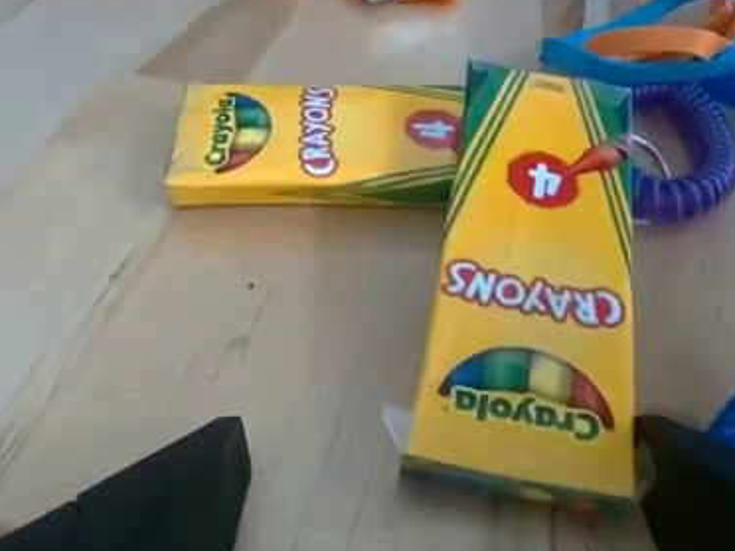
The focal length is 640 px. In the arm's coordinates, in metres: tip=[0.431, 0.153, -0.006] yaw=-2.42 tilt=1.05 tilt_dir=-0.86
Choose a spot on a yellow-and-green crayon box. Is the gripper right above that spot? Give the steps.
Yellow-and-green crayon box: pixel (530, 289)
Where the gripper would land: (453, 436)
Offset right in the picture ≈ 0.014 m
Offset up in the picture ≈ 0.024 m
Picture right, in the arm's axes = (cos(yaw), sin(yaw)) = (cos(-2.42), sin(-2.42)) = (-0.751, -0.661)
Picture up, in the arm's axes = (-sin(yaw), cos(yaw)) = (0.661, -0.751)
Move = offset right × picture right + offset up × picture up = 0.014 × (-0.751, -0.661) + 0.024 × (0.661, -0.751) = (0.005, -0.027) m
New position = tip + move = (0.431, 0.153) + (0.005, -0.027) = (0.436, 0.126) m
Length of the move = √(0.005² + (-0.027)²) = 0.027 m
Lined up (within 0.02 m)? 0.027 ≥ 0.02, so no
